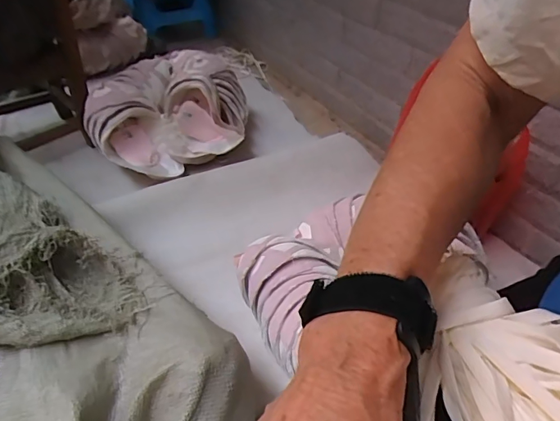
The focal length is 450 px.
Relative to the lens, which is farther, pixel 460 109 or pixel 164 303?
pixel 164 303

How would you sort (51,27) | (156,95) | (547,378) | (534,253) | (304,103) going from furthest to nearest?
(304,103), (156,95), (51,27), (534,253), (547,378)

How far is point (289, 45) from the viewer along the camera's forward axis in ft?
4.867

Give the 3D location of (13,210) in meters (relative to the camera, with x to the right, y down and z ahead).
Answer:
(-0.394, 0.000, 0.657)

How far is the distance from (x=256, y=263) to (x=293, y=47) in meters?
0.983

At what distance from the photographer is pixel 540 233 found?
0.768m

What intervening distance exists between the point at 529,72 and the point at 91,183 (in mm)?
1040

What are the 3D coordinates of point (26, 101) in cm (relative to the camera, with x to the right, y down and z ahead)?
(-73.6, -31.8, 129.4)

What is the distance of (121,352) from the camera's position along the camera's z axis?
512 mm

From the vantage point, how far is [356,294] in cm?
21.5

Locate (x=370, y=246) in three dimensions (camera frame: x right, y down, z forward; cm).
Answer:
(4.7, 1.9, 22.8)

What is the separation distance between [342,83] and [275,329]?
0.818 metres

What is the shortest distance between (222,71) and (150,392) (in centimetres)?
96.4

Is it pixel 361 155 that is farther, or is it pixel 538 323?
pixel 361 155

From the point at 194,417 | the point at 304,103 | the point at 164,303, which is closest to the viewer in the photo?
the point at 194,417

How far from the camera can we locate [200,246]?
0.891 metres

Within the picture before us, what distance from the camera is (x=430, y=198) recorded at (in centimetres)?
23.7

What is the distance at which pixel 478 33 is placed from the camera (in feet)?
0.787

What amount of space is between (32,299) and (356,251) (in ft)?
1.526

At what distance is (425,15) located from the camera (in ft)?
2.941

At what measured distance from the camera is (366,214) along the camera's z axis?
0.809 ft

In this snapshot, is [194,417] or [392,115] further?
[392,115]

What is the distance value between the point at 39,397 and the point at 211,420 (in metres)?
0.177
